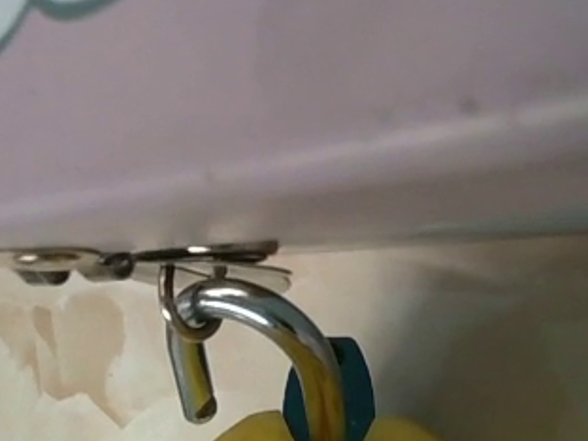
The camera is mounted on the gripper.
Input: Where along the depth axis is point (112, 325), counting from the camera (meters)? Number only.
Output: 0.17
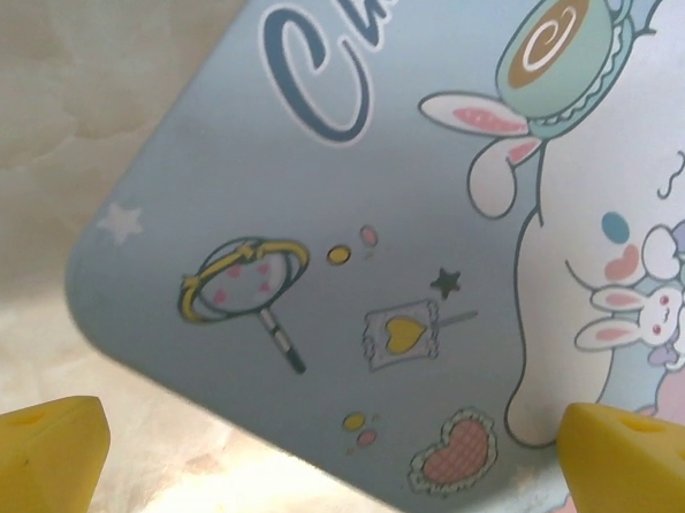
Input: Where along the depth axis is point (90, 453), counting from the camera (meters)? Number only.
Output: 0.09
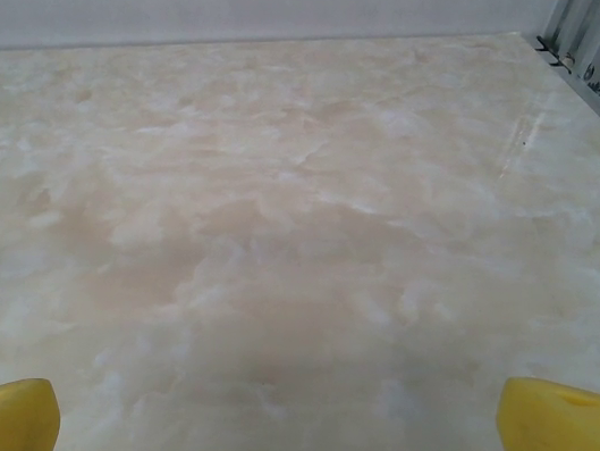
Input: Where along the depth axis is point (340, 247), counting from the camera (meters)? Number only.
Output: 0.23
